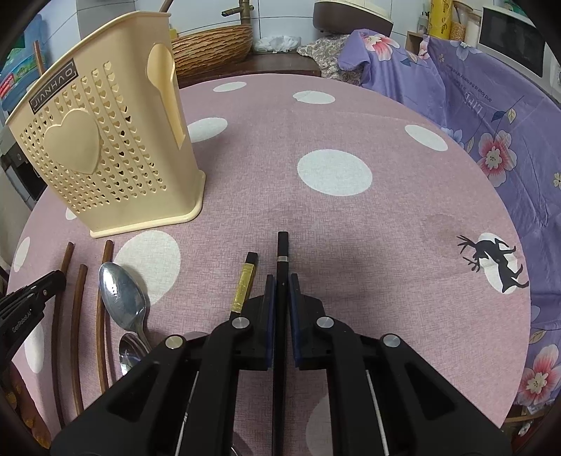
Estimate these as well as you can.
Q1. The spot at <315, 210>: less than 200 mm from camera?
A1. Yep.

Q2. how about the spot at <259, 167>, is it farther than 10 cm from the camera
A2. Yep.

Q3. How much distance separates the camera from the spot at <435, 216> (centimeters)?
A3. 15.7 cm.

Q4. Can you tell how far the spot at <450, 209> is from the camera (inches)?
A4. 6.4 in.

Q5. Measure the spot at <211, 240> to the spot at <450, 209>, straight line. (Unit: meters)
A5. 0.217 m.

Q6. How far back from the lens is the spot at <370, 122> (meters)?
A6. 0.256 m.

